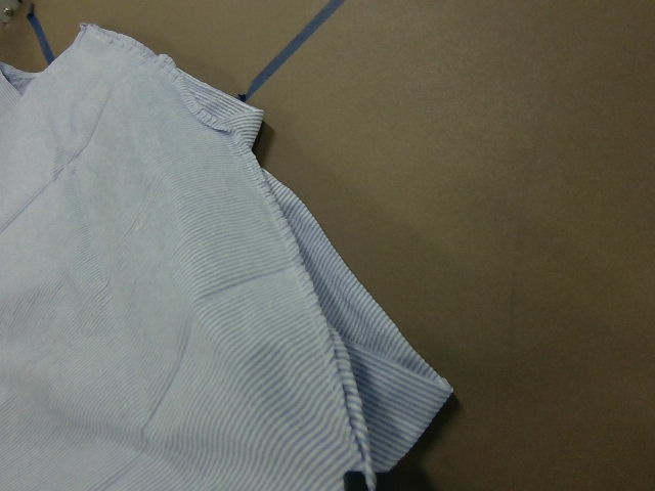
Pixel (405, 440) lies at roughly 20.1 cm from the camera.
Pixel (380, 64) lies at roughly 28.4 cm from the camera.
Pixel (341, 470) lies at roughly 16.7 cm from the camera.
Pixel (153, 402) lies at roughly 24.4 cm from the camera.
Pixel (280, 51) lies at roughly 32.5 cm from the camera.
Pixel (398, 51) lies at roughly 28.0 cm from the camera.
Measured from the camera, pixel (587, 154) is 21.5 cm away.
